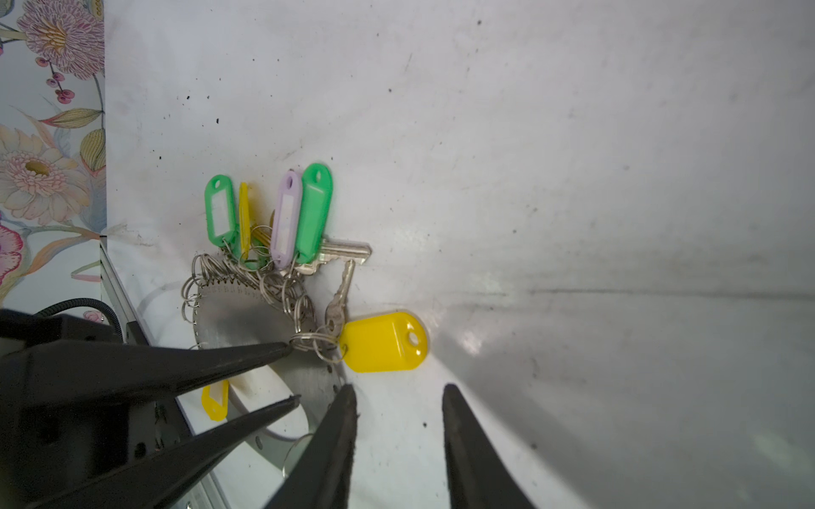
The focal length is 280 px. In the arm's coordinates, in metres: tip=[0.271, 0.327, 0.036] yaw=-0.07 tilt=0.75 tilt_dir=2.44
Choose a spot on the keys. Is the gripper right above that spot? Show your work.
Keys: pixel (343, 253)
Where the gripper would land: (429, 372)
Gap right in the image ~ -0.045 m
Gap up in the image ~ 0.042 m
Image right, in the arm's axes = (cos(yaw), sin(yaw)) = (cos(-0.07), sin(-0.07)) = (0.998, -0.070)
Image up, in the arm's axes = (-sin(yaw), cos(yaw)) = (0.070, 0.998)
Move = gap right * image right + gap up * image up = -0.045 * (0.998, -0.070) + 0.042 * (0.070, 0.998) = (-0.042, 0.045) m
New position = tip + move = (0.271, 0.327) + (-0.042, 0.045) = (0.229, 0.372) m
Distance to move = sqrt((-0.042)**2 + 0.045**2) = 0.062 m
Lined up (within 0.02 m)? 0.062 >= 0.02, so no
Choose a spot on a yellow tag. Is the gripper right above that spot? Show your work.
Yellow tag: pixel (383, 341)
Where the gripper would land: (429, 372)
Gap right in the image ~ -0.020 m
Gap up in the image ~ 0.009 m
Image right, in the arm's axes = (cos(yaw), sin(yaw)) = (cos(-0.07), sin(-0.07)) = (0.998, -0.070)
Image up, in the arm's axes = (-sin(yaw), cos(yaw)) = (0.070, 0.998)
Move = gap right * image right + gap up * image up = -0.020 * (0.998, -0.070) + 0.009 * (0.070, 0.998) = (-0.019, 0.010) m
New position = tip + move = (0.271, 0.327) + (-0.019, 0.010) = (0.252, 0.337) m
Distance to move = sqrt((-0.019)**2 + 0.010**2) = 0.021 m
Lined up (within 0.02 m)? 0.021 >= 0.02, so no
